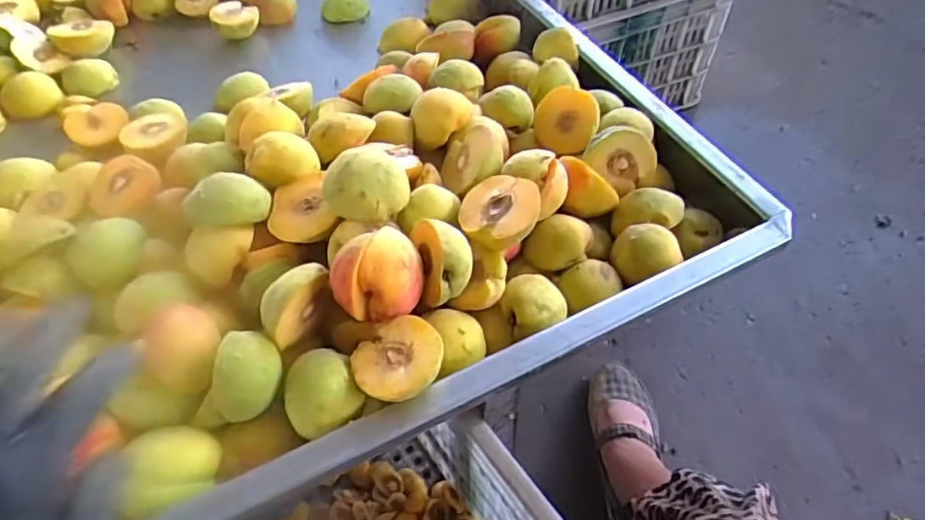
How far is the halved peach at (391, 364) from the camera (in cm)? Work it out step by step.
Edges: (363, 392), (435, 329)
True size ≈ 6.3 cm
Apparent size = √((435 − 363)² + (392 − 329)²) = 96 px
Focal length ≈ 590 px
Depth = focal length × true size ÷ apparent size = 590 × 6.3 ÷ 96 = 38.7 cm
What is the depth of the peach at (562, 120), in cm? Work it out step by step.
Edges: (566, 85), (566, 154)
True size ≈ 6.6 cm
Apparent size = 154 − 85 = 69 px
Depth = focal length × true size ÷ apparent size = 590 × 6.6 ÷ 69 = 56.4 cm
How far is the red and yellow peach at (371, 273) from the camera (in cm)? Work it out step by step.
Edges: (381, 226), (381, 321)
True size ≈ 6.6 cm
Apparent size = 321 − 226 = 95 px
Depth = focal length × true size ÷ apparent size = 590 × 6.6 ÷ 95 = 41.0 cm
